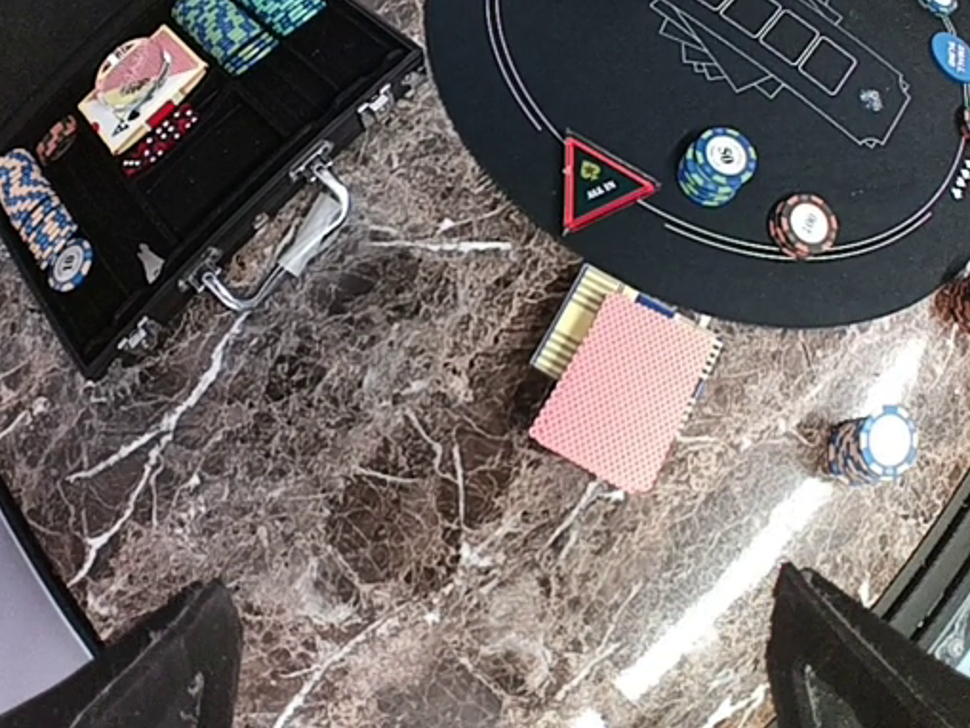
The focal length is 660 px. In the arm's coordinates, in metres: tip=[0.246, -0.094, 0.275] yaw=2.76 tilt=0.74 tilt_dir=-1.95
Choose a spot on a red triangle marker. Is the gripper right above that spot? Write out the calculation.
Red triangle marker: pixel (605, 185)
Where the gripper would land: (506, 526)
Gap right in the image ≈ 0.065 m
Gap up in the image ≈ 0.198 m
Image right, in the arm's axes = (cos(yaw), sin(yaw)) = (cos(2.76), sin(2.76)) = (-0.928, 0.372)
Image up, in the arm's axes = (-sin(yaw), cos(yaw)) = (-0.372, -0.928)
Move = gap right × image right + gap up × image up = 0.065 × (-0.928, 0.372) + 0.198 × (-0.372, -0.928) = (-0.134, -0.160) m
New position = tip + move = (0.246, -0.094) + (-0.134, -0.160) = (0.112, -0.254) m
Length of the move = √((-0.134)² + (-0.160)²) = 0.209 m
Lined up (within 0.02 m)? 0.209 ≥ 0.02, so no
